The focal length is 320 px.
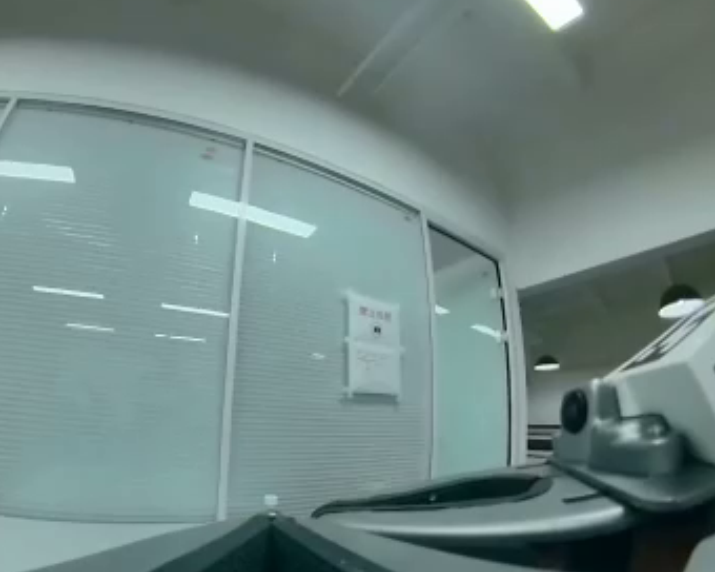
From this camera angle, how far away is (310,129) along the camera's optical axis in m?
1.748

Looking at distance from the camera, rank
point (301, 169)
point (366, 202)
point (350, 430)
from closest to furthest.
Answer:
1. point (350, 430)
2. point (301, 169)
3. point (366, 202)

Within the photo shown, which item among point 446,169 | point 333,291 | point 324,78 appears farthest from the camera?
point 446,169

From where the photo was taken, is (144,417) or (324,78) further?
(324,78)

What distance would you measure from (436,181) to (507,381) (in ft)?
4.773

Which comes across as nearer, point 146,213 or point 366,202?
point 146,213

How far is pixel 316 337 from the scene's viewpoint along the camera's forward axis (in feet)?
4.311

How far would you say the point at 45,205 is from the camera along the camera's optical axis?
2.660ft

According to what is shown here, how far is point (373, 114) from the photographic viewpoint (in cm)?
216.9

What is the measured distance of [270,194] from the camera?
1425 mm

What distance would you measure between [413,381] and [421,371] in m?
0.086

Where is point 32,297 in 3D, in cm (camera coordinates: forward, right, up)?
(69.4, -102.4, 2.8)

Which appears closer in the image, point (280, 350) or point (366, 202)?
point (280, 350)

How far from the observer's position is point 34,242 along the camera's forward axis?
2.459 feet

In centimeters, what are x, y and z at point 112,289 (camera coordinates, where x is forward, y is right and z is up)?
(87.7, -81.3, 2.9)

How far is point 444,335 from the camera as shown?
1.882 m

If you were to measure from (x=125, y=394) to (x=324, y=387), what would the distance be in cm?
77.6

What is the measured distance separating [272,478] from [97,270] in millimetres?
1000

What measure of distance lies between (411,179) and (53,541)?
8.011 ft

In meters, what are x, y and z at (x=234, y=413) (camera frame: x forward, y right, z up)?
(0.996, -0.423, -0.445)

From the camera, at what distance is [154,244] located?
102.3 cm

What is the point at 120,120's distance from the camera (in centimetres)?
110.8

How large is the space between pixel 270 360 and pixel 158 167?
92.4cm
